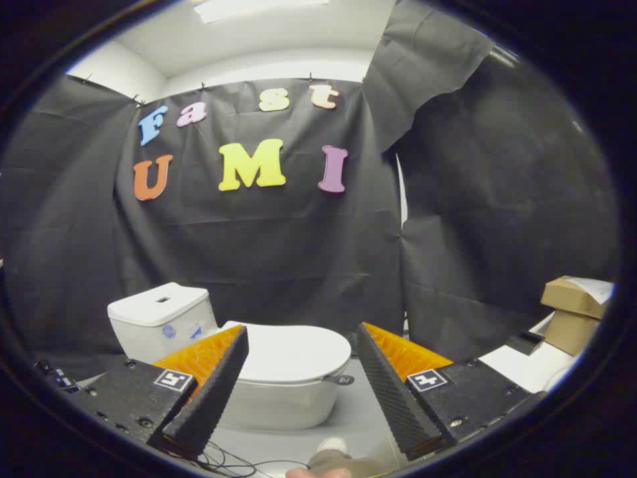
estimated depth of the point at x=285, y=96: 110 centimetres
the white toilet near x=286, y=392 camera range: 37 centimetres
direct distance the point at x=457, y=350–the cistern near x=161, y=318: 95 centimetres
